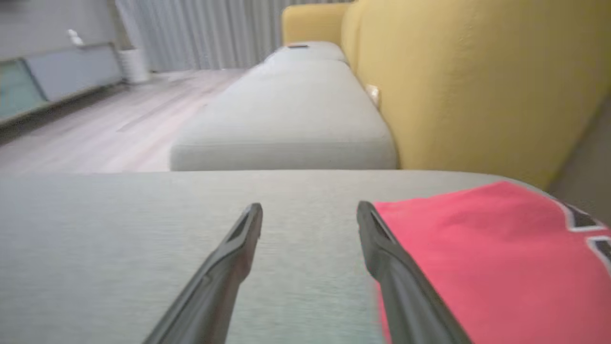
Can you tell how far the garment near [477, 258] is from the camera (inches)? 6.0 in
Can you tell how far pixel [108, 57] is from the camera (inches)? 89.9 in
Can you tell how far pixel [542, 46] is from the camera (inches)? 13.0 in
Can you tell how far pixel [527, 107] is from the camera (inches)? 15.0 in
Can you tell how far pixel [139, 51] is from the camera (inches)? 105.6 in
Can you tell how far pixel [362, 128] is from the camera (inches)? 21.7 in
